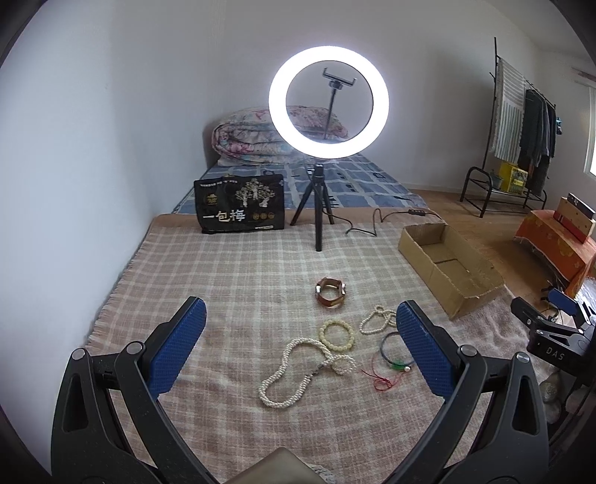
- What does the black snack bag measure across?
A. 4 in
B. 2 in
C. 6 in
D. 3 in
- C
- what depth is the brown leather watch at
A. 17 in
B. 5 in
C. 9 in
- A
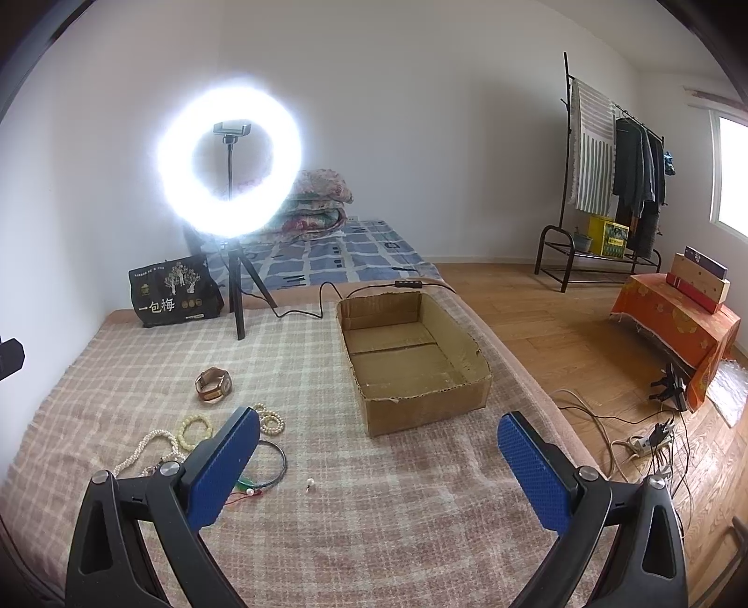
- What does the cardboard box near [419, 370] measure across?
A. 7 in
B. 72 in
C. 16 in
D. 34 in
- A
- what depth is the cardboard box near [419, 370] at
A. 17 in
B. 46 in
C. 28 in
- A
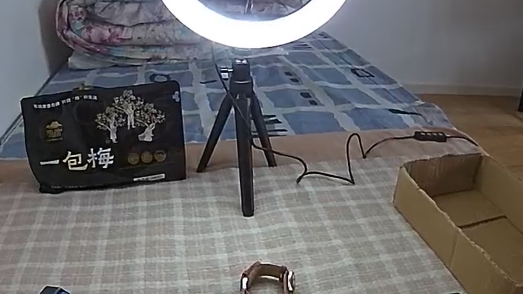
- what depth is the black snack bag at
A. 13 in
B. 23 in
- B
